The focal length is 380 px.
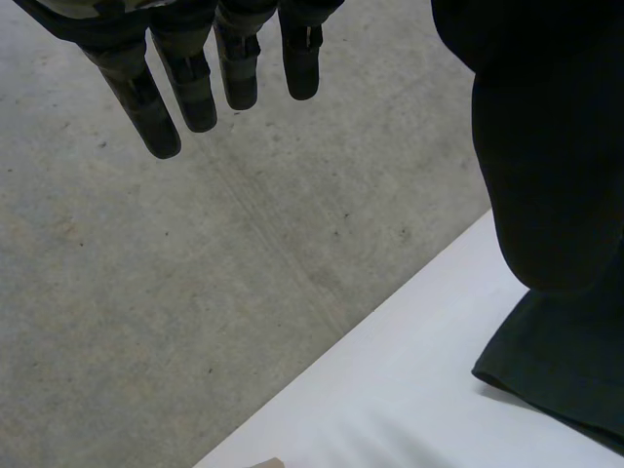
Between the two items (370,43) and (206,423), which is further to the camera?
(370,43)

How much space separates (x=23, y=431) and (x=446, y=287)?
0.639 metres

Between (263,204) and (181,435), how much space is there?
1.279ft

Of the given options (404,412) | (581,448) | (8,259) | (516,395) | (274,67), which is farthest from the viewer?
(274,67)

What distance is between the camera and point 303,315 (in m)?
0.661

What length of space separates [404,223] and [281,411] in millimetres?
398

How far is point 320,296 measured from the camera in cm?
67.3

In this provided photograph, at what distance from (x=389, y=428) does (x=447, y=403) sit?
0.201ft

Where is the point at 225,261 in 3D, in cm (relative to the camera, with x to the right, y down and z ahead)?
(-14.4, 4.1, 63.4)

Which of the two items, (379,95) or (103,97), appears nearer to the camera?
(103,97)

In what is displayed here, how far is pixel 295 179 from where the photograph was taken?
68.2 centimetres

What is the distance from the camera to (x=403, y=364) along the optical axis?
1.476 feet

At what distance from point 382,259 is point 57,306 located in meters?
0.533

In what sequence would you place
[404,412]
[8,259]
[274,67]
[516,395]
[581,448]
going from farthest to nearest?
[274,67] > [8,259] > [404,412] > [516,395] > [581,448]

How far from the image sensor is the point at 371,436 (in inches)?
14.51

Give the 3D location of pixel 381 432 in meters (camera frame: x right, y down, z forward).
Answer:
(0.066, 0.186, 0.363)

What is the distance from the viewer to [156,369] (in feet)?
1.932

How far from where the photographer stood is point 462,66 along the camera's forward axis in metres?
0.813

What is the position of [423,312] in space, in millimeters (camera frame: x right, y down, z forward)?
(158, 107, 545)

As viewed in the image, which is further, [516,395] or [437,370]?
[437,370]

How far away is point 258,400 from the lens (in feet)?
2.051

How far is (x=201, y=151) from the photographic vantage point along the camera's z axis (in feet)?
2.106

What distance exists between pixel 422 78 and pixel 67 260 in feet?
2.376
